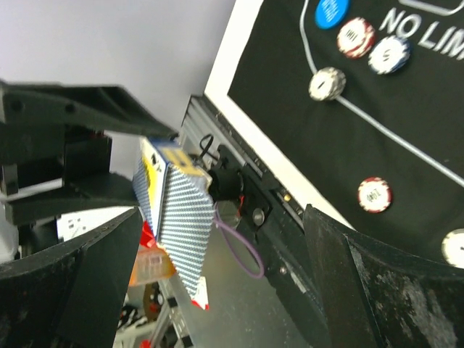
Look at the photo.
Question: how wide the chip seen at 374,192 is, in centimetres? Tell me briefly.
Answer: Just about 3.7 cm.

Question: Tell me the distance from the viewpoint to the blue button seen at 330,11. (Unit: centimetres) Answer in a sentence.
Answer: It's 38.7 cm away.

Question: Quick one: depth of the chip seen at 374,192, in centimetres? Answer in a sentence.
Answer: The depth is 34.2 cm.

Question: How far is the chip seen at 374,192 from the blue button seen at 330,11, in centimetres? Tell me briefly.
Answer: 25.3 cm

